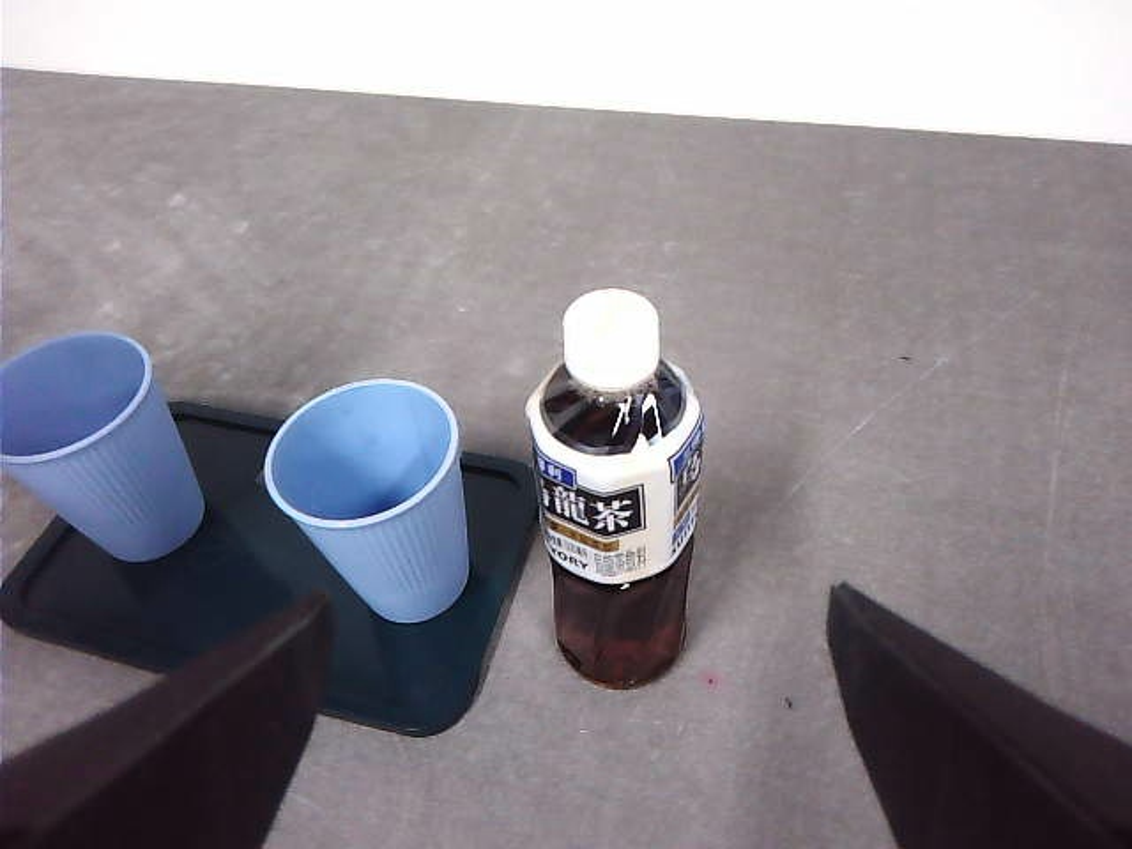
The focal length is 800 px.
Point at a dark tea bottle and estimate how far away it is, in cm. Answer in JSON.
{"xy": [614, 416], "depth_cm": 25.7}
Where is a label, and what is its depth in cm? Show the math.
Location: (619, 512)
Edge pixels: (536, 483), (697, 487)
Apparent size = sqrt((697 - 536)^2 + (487 - 483)^2) = 161 px
Actual size ≈ 5.8 cm
Depth = focal length * actual size / apparent size = 800 * 5.8 / 161 = 28.8 cm
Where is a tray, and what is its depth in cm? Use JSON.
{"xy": [407, 680], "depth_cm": 38.2}
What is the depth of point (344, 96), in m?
0.762
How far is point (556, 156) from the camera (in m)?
0.682
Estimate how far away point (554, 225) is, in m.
0.620
